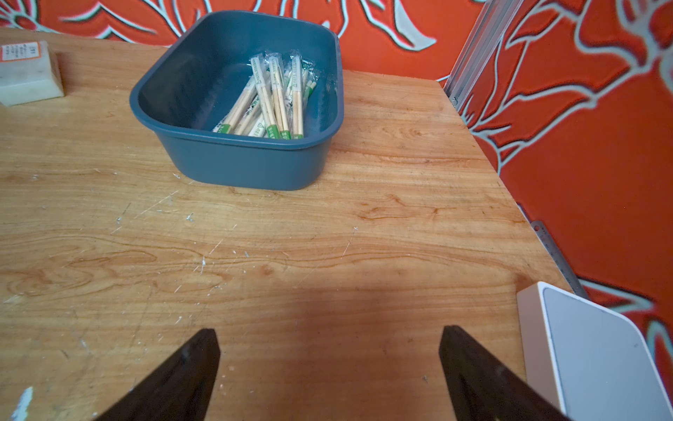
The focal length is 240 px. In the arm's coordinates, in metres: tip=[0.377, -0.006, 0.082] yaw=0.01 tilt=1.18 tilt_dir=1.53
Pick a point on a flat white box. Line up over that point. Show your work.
Flat white box: pixel (597, 356)
Where the gripper would land: (315, 369)
Error right in the image: about 0.181 m
Error up in the image: about 0.009 m
Image right, in the arm's axes = (cos(yaw), sin(yaw)) = (cos(0.01), sin(0.01)) = (1.000, 0.010)
Image up, in the arm's axes = (-sin(yaw), cos(yaw)) = (-0.010, 1.000)
Move = error right * image right + error up * image up = 0.181 * (1.000, 0.010) + 0.009 * (-0.010, 1.000) = (0.181, 0.011) m
New position = tip + move = (0.377, -0.006) + (0.181, 0.011) = (0.558, 0.005) m
Length of the move = sqrt(0.181^2 + 0.011^2) = 0.181 m
Lined up before moving (within 0.02 m)? 0.181 >= 0.02, so no
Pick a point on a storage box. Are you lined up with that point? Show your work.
Storage box: pixel (237, 160)
Where the gripper would land: (315, 369)
Error right in the image: about -0.076 m
Error up in the image: about 0.128 m
Image right, in the arm's axes = (cos(yaw), sin(yaw)) = (cos(0.01), sin(0.01)) = (1.000, 0.010)
Image up, in the arm's axes = (-sin(yaw), cos(yaw)) = (-0.010, 1.000)
Move = error right * image right + error up * image up = -0.076 * (1.000, 0.010) + 0.128 * (-0.010, 1.000) = (-0.077, 0.127) m
New position = tip + move = (0.377, -0.006) + (-0.077, 0.127) = (0.300, 0.121) m
Length of the move = sqrt((-0.077)^2 + 0.127^2) = 0.149 m
Lined up (within 0.02 m)? 0.149 >= 0.02, so no
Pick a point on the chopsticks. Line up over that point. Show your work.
Chopsticks: pixel (267, 102)
Where the gripper would land: (315, 369)
Error right in the image: about -0.075 m
Error up in the image: about 0.253 m
Image right, in the arm's axes = (cos(yaw), sin(yaw)) = (cos(0.01), sin(0.01)) = (1.000, 0.010)
Image up, in the arm's axes = (-sin(yaw), cos(yaw)) = (-0.010, 1.000)
Move = error right * image right + error up * image up = -0.075 * (1.000, 0.010) + 0.253 * (-0.010, 1.000) = (-0.078, 0.252) m
New position = tip + move = (0.377, -0.006) + (-0.078, 0.252) = (0.299, 0.246) m
Length of the move = sqrt((-0.078)^2 + 0.252^2) = 0.264 m
Lined up before moving (within 0.02 m)? 0.264 >= 0.02, so no
